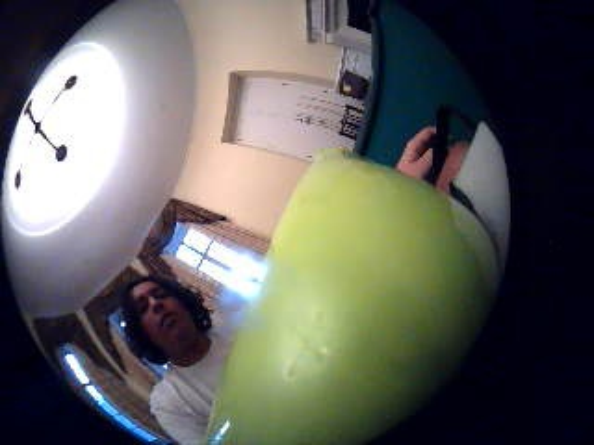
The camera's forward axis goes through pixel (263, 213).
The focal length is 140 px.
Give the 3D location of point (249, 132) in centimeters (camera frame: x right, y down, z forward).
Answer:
(-29.3, -172.8, 282.7)

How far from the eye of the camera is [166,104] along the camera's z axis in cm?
216.5

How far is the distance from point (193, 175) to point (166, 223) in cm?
127.1

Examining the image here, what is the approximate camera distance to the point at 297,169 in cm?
265.0

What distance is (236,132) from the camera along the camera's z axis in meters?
2.90

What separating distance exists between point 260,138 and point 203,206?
75.74 inches

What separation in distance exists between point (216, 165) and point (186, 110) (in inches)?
62.47

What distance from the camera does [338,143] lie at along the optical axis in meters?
2.39

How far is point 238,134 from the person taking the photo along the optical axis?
114.34 inches

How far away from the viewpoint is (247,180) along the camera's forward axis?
2.85 metres

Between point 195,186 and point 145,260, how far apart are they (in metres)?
2.10

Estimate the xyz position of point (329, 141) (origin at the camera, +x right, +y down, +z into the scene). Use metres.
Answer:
(1.269, -1.370, 2.437)

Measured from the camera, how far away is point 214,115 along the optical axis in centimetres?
272.2

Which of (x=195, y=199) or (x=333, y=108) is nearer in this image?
(x=333, y=108)

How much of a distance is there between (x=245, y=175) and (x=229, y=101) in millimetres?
1682

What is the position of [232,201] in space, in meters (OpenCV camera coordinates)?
(-0.621, -0.241, 2.906)

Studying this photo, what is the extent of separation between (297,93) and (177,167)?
3.18m

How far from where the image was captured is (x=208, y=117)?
277.0 centimetres

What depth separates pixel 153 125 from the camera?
2164mm
